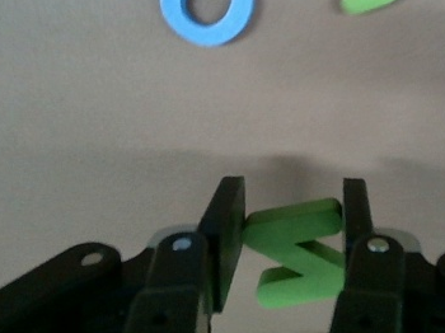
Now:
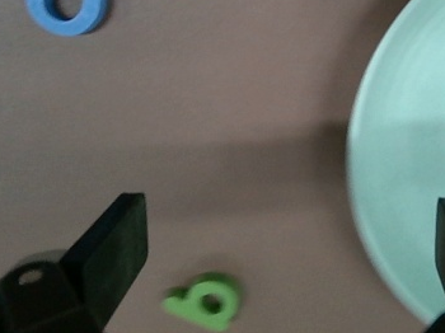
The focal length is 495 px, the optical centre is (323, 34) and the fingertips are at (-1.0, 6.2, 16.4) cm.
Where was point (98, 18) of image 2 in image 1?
[244, 28]
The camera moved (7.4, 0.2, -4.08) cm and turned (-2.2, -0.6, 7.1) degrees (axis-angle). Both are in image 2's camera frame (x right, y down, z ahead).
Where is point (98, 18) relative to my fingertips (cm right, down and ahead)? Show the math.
In image 1: (244, 28)
Lens distortion: small
Without the rotation = (244, 28) rotated by (2.2, 0.6, -7.1) degrees = (248, 19)
Shift in x = 248 − 98 = 150 px
Pixels from centre = 248 − 323 = -75 px
Depth = (focal length × move right − pixels from centre × move ahead) ÷ shift = (495 × 7.4 − (-75) × (-4.08)) ÷ 150 = (3663 − 306) ÷ 150 = 3357 ÷ 150 = 22.4 cm
Right of the camera = (x − centre x) × depth ÷ focal length = (98 − 323) × 22.4 ÷ 495 = -10.2 cm
Down from the camera = (y − centre y) × depth ÷ focal length = (18 − 34) × 22.4 ÷ 495 = -0.7 cm
Offset = (right, down, depth) − fingertips = (-10.2, -0.7, 22.4) − (-1.0, 6.2, 16.4) = (-9.2, -6.9, 6.0) cm
Between the fingers? no
